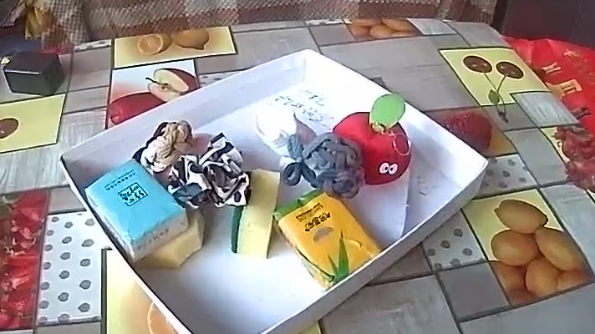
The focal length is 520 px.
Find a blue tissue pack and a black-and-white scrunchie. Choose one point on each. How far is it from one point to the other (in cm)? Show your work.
Blue tissue pack: at (131, 200), depth ≈ 38.9 cm
Black-and-white scrunchie: at (211, 174), depth ≈ 38.8 cm
Offset in the image plane ≈ 6.4 cm
Depth offset = 38.9 - 38.8 = 0.1 cm
Distance = √(offset in the image plane² + depth offset²) = √(6.4² + 0.1²) = 6.4 cm
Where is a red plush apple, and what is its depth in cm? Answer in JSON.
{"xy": [373, 149], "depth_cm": 40.6}
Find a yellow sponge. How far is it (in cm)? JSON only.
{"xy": [181, 244], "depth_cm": 39.3}
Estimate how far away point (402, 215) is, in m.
0.41
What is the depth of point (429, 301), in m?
0.38
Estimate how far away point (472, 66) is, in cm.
60.5
